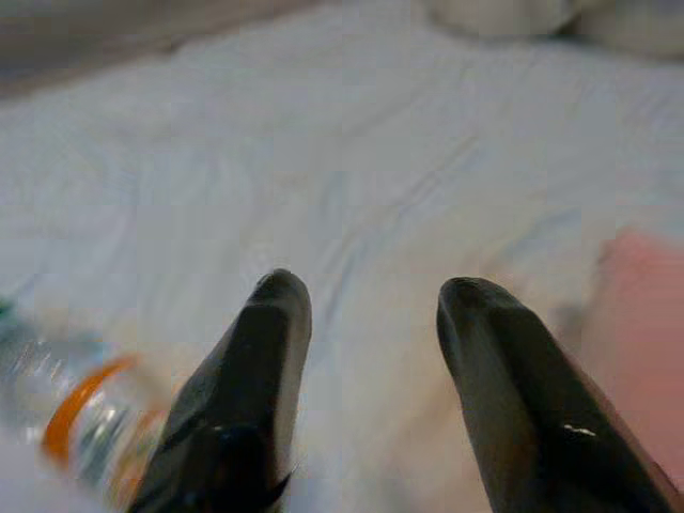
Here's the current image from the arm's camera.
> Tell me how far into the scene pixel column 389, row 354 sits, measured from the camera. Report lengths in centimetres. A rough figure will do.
About 29 centimetres
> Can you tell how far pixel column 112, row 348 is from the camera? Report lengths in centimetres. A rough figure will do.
About 26 centimetres
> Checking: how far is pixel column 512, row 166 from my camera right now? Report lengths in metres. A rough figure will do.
About 0.47 metres
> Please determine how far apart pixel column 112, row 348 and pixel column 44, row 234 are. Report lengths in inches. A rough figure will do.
About 5 inches
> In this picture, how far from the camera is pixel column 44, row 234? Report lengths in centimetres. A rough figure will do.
About 32 centimetres
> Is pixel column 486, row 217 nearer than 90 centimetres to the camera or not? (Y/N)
Y
